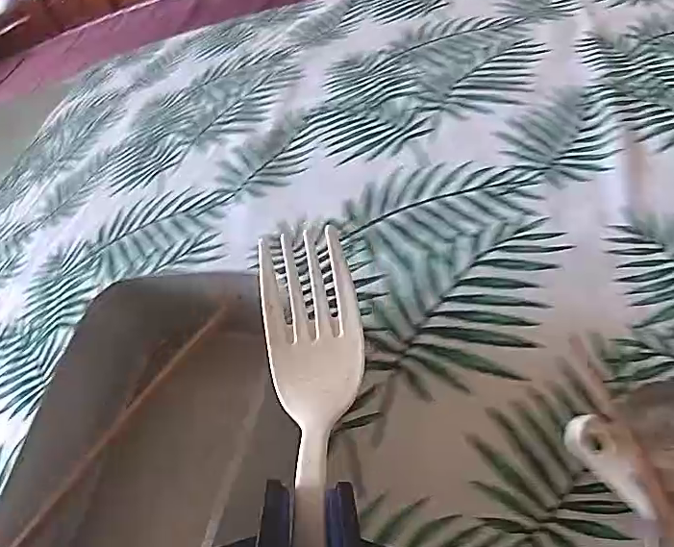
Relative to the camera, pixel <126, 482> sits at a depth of 276 millimetres.
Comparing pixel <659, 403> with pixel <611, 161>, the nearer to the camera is pixel <659, 403>.
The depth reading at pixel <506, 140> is 360 millimetres.
